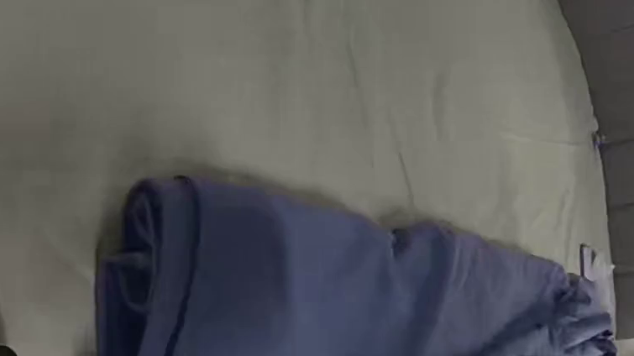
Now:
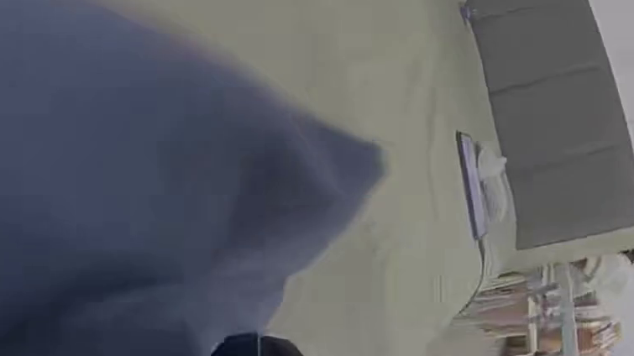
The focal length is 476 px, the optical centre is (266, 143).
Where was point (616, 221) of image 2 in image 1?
out of view
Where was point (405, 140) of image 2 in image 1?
[551, 258]
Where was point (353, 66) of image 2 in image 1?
[533, 217]
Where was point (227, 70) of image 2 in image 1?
[498, 239]
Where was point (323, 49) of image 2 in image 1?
[524, 212]
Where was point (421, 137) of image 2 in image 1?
[559, 254]
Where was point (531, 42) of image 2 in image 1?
out of view
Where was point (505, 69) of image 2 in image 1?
[620, 188]
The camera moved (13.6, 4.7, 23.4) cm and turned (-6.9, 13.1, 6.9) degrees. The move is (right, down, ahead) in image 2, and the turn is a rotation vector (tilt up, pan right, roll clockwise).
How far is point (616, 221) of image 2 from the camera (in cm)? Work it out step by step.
In image 1: out of view, so can't triangulate
Depth by eye ≈ 76.8 cm
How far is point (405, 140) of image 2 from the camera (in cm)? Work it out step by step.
In image 1: (551, 258)
Lens distortion: too large to triangulate
Depth by eye ≈ 42.2 cm
